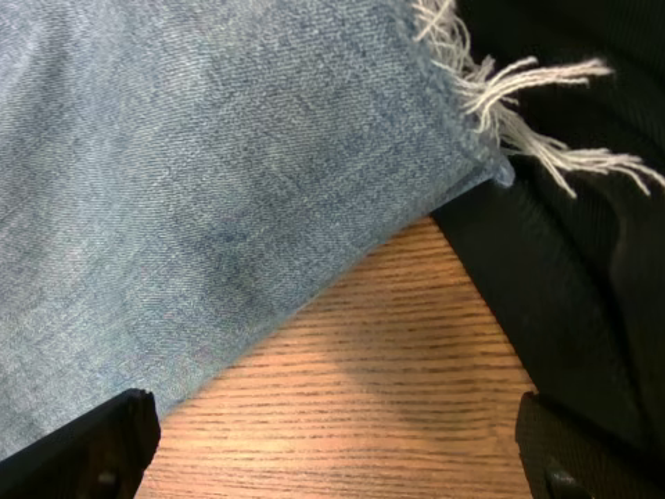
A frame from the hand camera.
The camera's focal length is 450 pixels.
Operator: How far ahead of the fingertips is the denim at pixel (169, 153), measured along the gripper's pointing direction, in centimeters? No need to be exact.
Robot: 4 centimeters.
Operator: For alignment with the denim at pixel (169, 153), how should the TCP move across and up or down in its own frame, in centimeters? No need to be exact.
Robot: Left by 4 centimeters; up by 5 centimeters.
